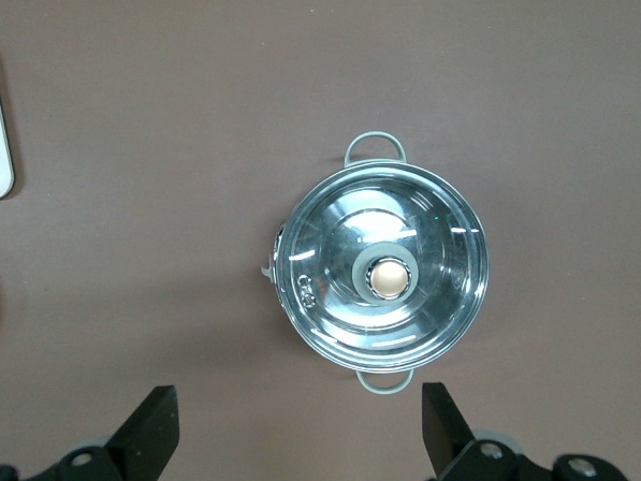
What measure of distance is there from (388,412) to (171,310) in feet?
1.17

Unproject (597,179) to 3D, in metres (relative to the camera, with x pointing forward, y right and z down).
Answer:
(0.583, 0.397, -0.087)

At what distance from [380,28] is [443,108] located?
0.466 ft

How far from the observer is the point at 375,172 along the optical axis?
0.47m

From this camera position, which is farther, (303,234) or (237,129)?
(237,129)

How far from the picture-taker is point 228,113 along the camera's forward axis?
586 millimetres

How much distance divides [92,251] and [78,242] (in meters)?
0.02

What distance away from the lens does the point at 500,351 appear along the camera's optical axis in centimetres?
60.8

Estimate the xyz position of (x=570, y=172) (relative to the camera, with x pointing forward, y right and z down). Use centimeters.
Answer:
(58.3, 35.8, -9.7)

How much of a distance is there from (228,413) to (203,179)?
349 millimetres

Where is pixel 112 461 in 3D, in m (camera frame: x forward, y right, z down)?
(0.109, -0.055, 0.058)

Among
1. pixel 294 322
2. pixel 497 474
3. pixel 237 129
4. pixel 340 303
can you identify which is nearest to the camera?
pixel 497 474

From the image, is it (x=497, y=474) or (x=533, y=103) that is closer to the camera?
(x=497, y=474)

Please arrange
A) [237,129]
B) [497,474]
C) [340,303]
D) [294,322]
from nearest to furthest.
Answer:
1. [497,474]
2. [294,322]
3. [340,303]
4. [237,129]

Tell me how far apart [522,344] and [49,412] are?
714 mm

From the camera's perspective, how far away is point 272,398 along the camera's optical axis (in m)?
0.62

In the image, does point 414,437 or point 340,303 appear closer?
point 340,303

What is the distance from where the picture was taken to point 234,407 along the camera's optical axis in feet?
2.04

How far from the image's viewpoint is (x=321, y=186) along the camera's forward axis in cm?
47.3

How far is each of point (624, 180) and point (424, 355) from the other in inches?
15.72

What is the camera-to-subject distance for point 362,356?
48.7 cm

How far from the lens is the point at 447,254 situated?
0.51m

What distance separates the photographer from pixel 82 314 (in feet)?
2.01
